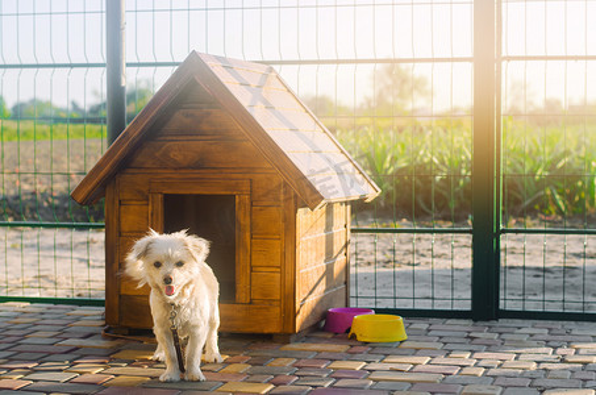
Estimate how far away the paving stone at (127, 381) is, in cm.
503.5
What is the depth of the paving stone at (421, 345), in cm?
600.4
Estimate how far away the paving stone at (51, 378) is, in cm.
515.0
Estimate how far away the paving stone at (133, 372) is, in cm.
527.3
